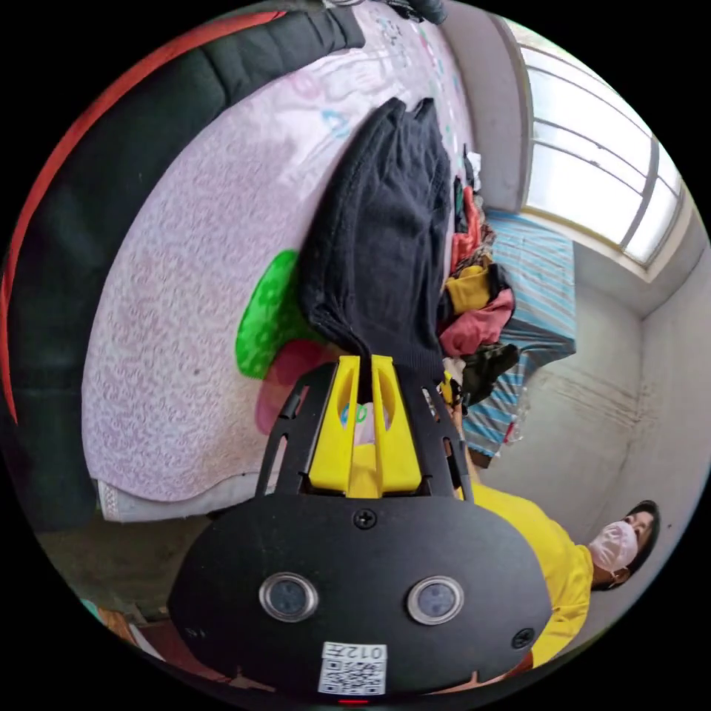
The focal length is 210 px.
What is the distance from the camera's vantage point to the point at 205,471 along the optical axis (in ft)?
0.493

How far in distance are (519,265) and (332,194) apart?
164.7 cm

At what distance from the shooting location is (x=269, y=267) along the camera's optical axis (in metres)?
0.153

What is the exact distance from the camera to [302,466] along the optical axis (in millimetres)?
65

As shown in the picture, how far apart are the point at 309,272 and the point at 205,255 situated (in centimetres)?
9.1

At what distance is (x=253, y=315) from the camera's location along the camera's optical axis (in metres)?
0.155

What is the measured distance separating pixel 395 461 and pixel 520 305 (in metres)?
1.564

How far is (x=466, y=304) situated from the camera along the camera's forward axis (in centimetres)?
78.8

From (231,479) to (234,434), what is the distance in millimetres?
64

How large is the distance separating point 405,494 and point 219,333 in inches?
6.08

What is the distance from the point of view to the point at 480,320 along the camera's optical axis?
0.790 m

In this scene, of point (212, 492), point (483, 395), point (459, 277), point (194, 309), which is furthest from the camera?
point (483, 395)

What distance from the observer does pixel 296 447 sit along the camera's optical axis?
0.234ft

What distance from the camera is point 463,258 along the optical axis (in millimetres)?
843

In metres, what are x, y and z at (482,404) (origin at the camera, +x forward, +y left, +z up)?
(1.247, -0.842, -0.292)

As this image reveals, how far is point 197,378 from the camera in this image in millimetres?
128

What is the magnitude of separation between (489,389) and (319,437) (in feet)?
4.292

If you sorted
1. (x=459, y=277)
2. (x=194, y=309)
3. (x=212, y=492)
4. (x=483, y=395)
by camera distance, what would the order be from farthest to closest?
(x=483, y=395)
(x=459, y=277)
(x=212, y=492)
(x=194, y=309)

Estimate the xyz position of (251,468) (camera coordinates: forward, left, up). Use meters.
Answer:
(0.205, 0.124, -0.124)

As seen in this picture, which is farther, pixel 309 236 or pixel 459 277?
pixel 459 277

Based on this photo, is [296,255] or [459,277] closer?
[296,255]

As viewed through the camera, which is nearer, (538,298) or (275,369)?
(275,369)

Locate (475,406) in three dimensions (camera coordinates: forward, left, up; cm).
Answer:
(126.5, -80.0, -30.7)
